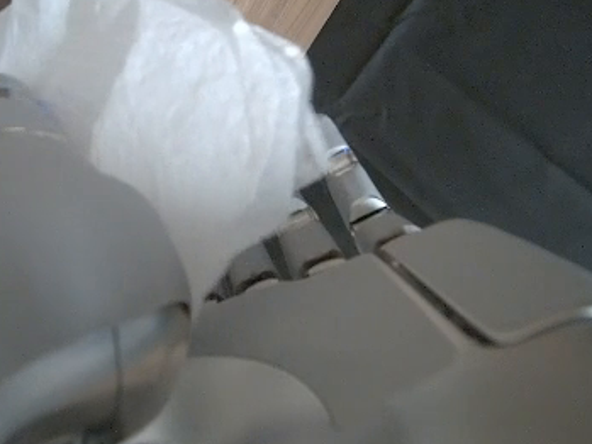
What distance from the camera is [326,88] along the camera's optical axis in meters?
0.457

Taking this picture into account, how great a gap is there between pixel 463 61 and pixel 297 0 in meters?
0.167

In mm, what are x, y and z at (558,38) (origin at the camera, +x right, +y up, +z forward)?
(212, 143, 367)

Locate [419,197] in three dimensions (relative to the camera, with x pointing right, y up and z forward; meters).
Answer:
(0.125, 0.026, 0.444)

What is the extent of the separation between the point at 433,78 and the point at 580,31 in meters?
0.106

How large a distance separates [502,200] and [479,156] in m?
0.044

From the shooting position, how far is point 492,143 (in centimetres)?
40.6

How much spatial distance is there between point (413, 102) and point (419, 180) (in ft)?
0.248

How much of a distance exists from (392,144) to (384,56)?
87 millimetres

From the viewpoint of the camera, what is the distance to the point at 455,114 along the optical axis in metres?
0.411

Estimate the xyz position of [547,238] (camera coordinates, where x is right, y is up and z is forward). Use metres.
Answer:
(0.220, -0.011, 0.408)

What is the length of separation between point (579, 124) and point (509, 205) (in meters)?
0.080

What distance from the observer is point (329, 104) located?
1.507ft

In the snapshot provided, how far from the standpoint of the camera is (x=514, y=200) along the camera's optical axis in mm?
411

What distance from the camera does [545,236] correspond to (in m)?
0.408

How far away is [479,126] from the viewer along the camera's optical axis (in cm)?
40.6

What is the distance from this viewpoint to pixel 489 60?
0.390 m

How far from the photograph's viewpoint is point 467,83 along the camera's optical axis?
15.81 inches
